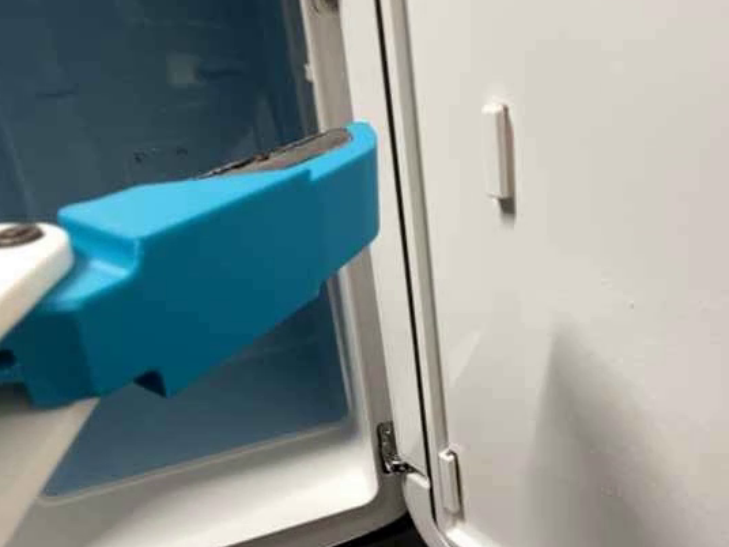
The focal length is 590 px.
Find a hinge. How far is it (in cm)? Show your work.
Location: (392, 463)
Edges: (378, 426), (400, 472)
Apparent size = √((400 - 378)² + (472 - 426)²) = 51 px
True size ≈ 2.8 cm
Distance = focal length × true size / apparent size = 590 × 2.8 / 51 = 32.4 cm
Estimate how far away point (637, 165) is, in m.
0.18
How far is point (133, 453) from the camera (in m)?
0.38
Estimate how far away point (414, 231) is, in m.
0.27
